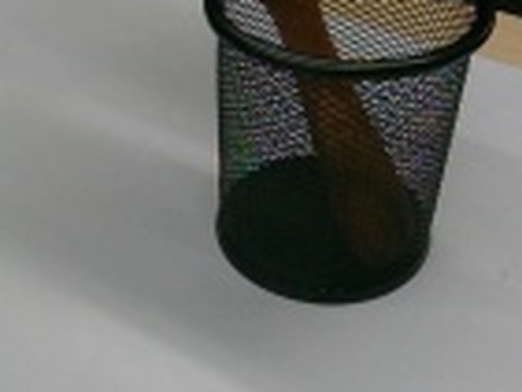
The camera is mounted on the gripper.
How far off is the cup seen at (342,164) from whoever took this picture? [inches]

about 9.9 inches

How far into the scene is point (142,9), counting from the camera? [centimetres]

about 46.9 centimetres

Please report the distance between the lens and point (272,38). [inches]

about 11.6 inches

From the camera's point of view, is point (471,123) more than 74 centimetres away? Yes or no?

no

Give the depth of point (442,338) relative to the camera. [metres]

about 0.280 metres

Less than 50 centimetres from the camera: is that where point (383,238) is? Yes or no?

yes

